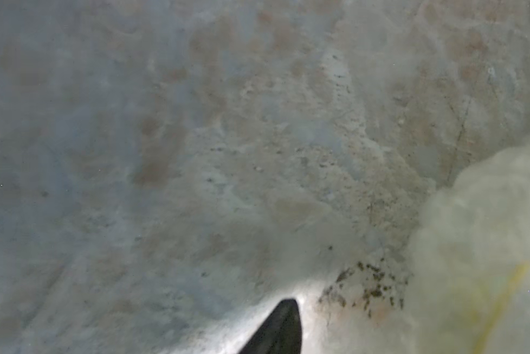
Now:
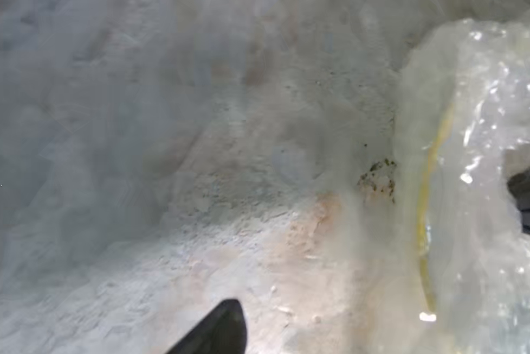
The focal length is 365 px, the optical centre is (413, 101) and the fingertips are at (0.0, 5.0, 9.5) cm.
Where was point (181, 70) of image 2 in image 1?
[20, 174]
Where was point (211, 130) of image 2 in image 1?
[82, 259]
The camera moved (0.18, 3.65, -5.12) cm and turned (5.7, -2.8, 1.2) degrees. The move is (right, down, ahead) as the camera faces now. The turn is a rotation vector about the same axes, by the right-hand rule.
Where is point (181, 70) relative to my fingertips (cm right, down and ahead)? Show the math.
Match in image 1: (20, 174)
Lens distortion: small
Without the rotation = (20, 174) rotated by (-5.7, 2.8, -1.2) degrees = (49, 216)
Shift in y = 216 - 70 = 146 px
Pixels from centre = 216 - 101 = 115 px
Depth = (focal length * move down - pixels from centre * move ahead) / shift = (365 * 3.65 - 115 * (-5.12)) / 146 = (1332.25 - (-588.8)) / 146 = 1921.05 / 146 = 13.2 cm
Right of the camera = (x - centre x) * depth / focal length = (181 - 413) * 13.2 / 365 = -8.4 cm
Down from the camera = (y - centre y) * depth / focal length = (70 - 101) * 13.2 / 365 = -1.1 cm
From the fingertips = (right, down, depth) - fingertips = (-8.4, -1.1, 13.2) - (0.0, 5.0, 9.5) = (-8.4, -6.1, 3.7) cm
Between the fingers? no
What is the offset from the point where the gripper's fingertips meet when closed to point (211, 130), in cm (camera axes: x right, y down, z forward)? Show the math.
Match in image 1: (82, 259)
Lens distortion: small
Without the rotation = (82, 259) rotated by (-5.7, 2.8, -1.2) degrees = (102, 303)
Shift in y = 303 - 130 = 173 px
Pixels from centre = 303 - 101 = 202 px
Depth = (focal length * move down - pixels from centre * move ahead) / shift = (365 * 3.65 - 202 * (-5.12)) / 173 = (1332.25 - (-1034.24)) / 173 = 2366.49 / 173 = 13.7 cm
Right of the camera = (x - centre x) * depth / focal length = (211 - 413) * 13.7 / 365 = -7.6 cm
Down from the camera = (y - centre y) * depth / focal length = (130 - 101) * 13.7 / 365 = 1.1 cm
From the fingertips = (right, down, depth) - fingertips = (-7.6, 1.1, 13.7) - (0.0, 5.0, 9.5) = (-7.6, -3.9, 4.2) cm
Between the fingers? no
